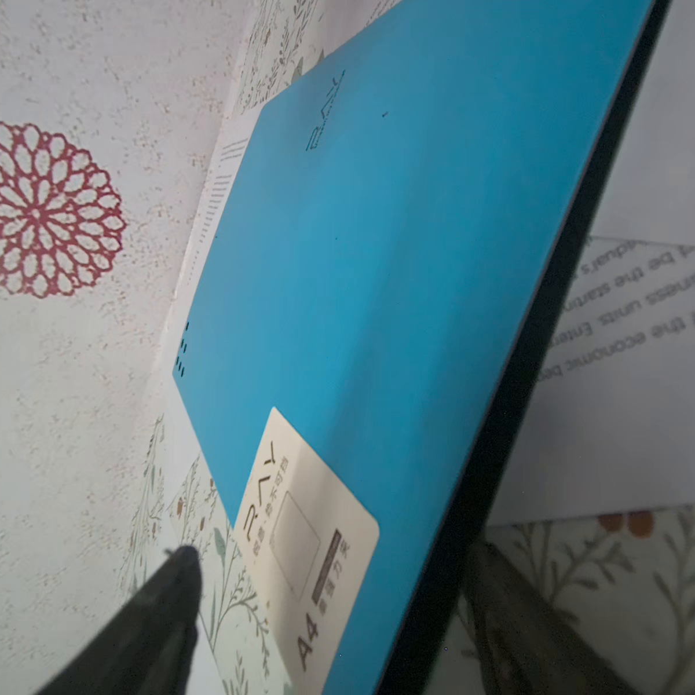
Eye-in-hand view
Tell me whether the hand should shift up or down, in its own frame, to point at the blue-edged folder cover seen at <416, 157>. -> Up.
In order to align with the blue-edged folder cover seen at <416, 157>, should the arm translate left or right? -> Right.
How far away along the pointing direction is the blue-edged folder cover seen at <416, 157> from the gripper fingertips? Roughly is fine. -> 0.08 m.
